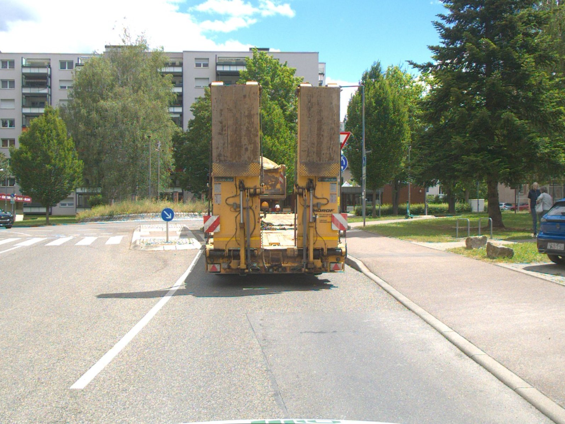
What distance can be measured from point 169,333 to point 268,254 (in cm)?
374

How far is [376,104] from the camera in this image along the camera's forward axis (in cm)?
3805

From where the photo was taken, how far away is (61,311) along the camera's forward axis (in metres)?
7.91

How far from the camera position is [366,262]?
1303cm

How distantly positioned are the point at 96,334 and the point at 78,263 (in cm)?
787

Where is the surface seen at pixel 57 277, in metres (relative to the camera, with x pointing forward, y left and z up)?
(11.43, 4.56, -1.26)

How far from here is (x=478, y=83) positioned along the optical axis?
24.0 metres

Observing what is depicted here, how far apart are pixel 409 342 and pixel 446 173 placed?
20500 millimetres

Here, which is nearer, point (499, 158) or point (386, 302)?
point (386, 302)

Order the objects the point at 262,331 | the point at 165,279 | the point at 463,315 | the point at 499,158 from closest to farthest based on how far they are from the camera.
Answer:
the point at 262,331 → the point at 463,315 → the point at 165,279 → the point at 499,158

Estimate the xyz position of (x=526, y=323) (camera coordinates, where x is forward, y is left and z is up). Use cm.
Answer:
(701, -296, -128)

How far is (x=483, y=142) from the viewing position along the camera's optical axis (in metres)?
22.9

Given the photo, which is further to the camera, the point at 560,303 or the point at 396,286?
the point at 396,286

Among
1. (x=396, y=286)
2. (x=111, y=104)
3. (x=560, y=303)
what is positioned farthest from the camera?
(x=111, y=104)

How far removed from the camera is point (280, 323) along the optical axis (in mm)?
7202

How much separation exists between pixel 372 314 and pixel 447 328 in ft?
3.80

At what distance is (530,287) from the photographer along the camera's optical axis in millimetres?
9511

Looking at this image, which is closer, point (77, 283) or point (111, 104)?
point (77, 283)

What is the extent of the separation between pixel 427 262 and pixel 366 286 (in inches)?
123

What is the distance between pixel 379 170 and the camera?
3857 centimetres

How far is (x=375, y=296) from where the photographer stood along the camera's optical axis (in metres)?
9.34

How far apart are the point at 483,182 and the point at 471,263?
35.6 ft

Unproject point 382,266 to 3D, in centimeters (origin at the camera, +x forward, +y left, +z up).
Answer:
(1256, -219, -115)
